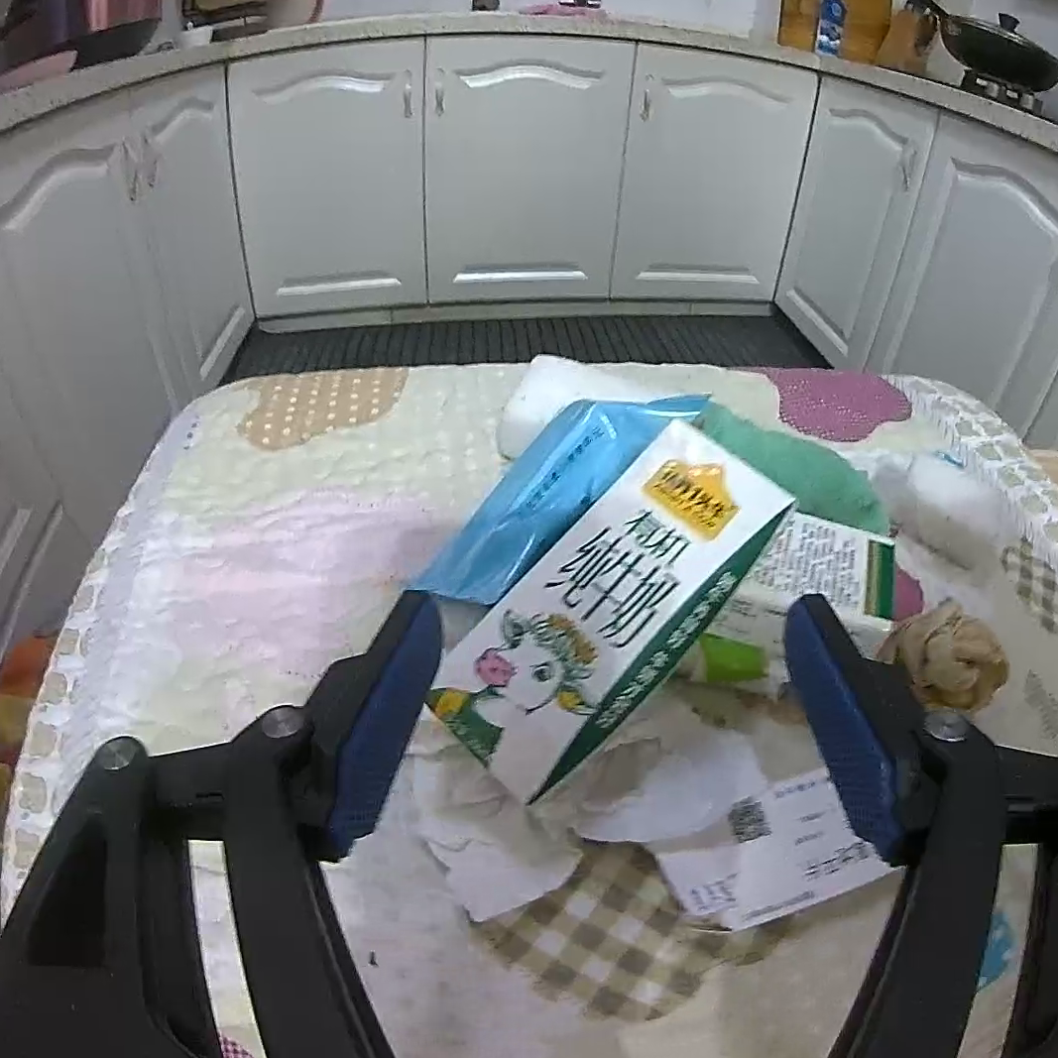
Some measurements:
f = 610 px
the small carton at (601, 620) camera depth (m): 0.163
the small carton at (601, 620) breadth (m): 0.048
